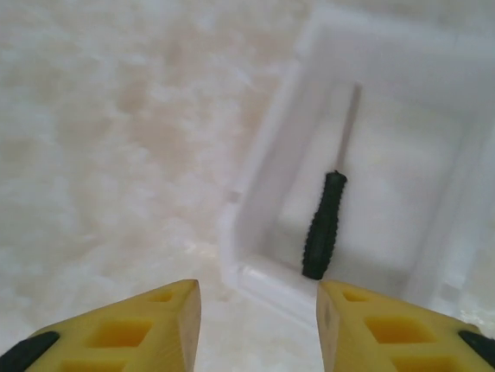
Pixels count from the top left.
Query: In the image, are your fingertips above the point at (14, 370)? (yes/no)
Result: Yes.
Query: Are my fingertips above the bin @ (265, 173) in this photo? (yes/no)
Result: No.
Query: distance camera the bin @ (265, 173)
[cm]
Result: 20.2 centimeters.
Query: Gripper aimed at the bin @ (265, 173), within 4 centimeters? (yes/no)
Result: Yes.
